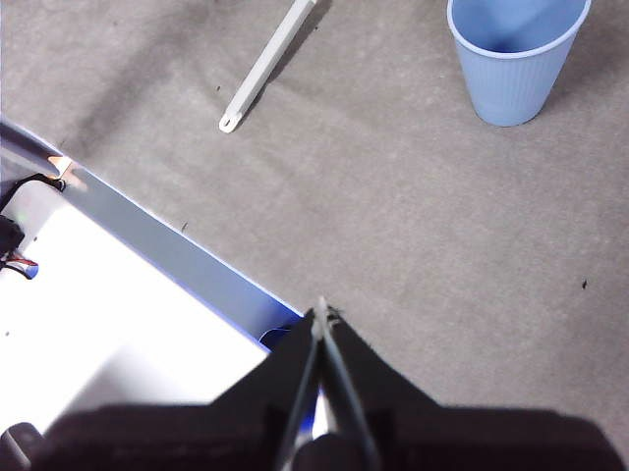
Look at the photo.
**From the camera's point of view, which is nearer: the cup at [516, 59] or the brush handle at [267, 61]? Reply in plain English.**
I'd say the cup.

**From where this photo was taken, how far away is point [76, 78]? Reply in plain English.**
Close to 56.5 centimetres.

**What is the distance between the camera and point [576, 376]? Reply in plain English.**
Roughly 30.5 centimetres from the viewpoint.

